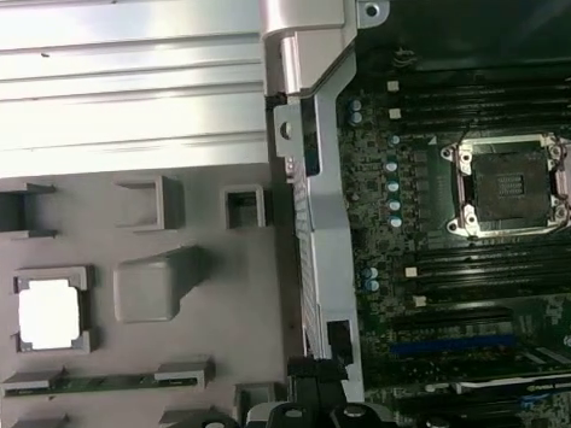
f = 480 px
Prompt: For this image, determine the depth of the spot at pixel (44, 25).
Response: 37.1 cm

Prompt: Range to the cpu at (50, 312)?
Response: 35.0 cm

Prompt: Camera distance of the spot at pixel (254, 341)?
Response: 36.8 cm

